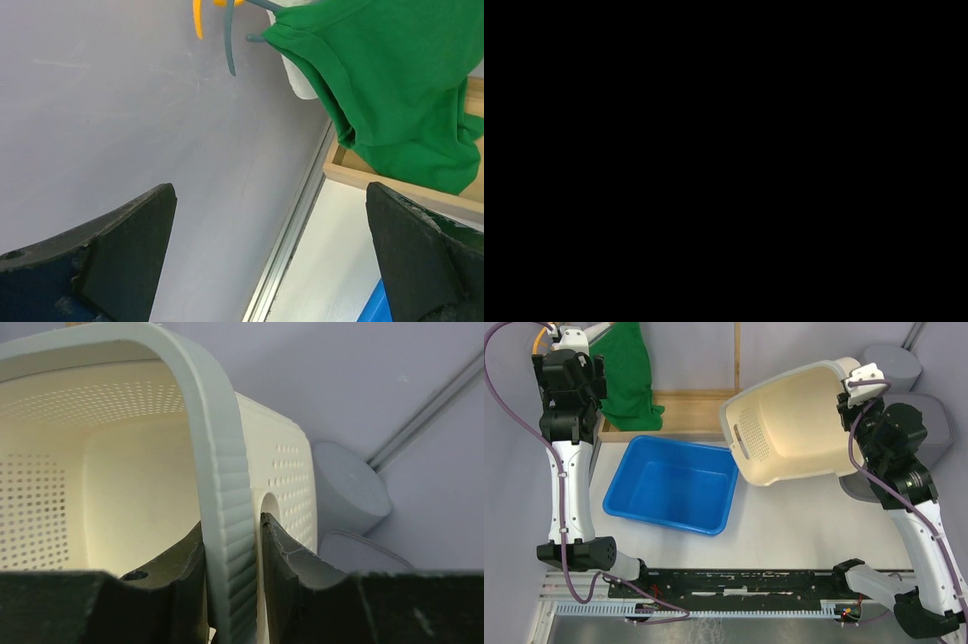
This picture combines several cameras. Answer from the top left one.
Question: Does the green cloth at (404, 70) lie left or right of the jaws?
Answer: right

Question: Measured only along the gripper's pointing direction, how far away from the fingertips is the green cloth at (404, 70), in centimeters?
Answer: 23.1

